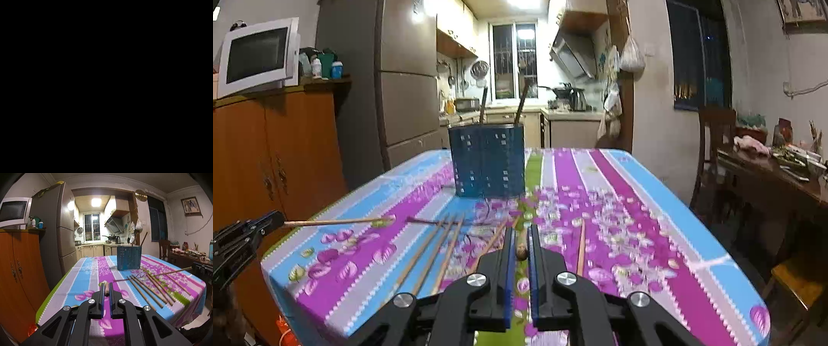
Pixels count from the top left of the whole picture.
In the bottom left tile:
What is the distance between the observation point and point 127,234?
2147mm

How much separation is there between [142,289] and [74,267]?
1.510 ft

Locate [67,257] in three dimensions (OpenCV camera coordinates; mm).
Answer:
(-499, -85, 953)

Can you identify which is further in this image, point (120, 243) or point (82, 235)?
point (82, 235)

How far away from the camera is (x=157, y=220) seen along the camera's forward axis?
169.9 centimetres

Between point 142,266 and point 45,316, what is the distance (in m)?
0.573

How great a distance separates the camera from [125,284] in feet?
1.057

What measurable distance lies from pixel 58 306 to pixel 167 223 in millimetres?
2926

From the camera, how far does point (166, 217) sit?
172.1cm

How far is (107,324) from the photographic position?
6.07 inches

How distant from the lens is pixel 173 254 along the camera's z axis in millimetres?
937

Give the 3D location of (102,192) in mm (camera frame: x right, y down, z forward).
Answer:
(-97, -1650, 1385)

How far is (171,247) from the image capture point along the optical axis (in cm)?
169.7

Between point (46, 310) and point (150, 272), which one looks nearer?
point (46, 310)

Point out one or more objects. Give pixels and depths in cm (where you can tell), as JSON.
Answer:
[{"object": "microwave", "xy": [12, 211]}, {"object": "wooden chopstick", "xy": [106, 290]}, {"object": "striped floral tablecloth", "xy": [85, 279], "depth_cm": 38.4}, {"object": "blue perforated utensil holder", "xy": [128, 258], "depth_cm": 44.9}, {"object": "orange cabinet", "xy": [20, 269]}, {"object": "grey fridge", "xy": [58, 232], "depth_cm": 76.6}]

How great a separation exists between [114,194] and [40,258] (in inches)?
78.51

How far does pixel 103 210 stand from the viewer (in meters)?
3.149

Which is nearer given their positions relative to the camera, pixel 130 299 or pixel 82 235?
pixel 130 299
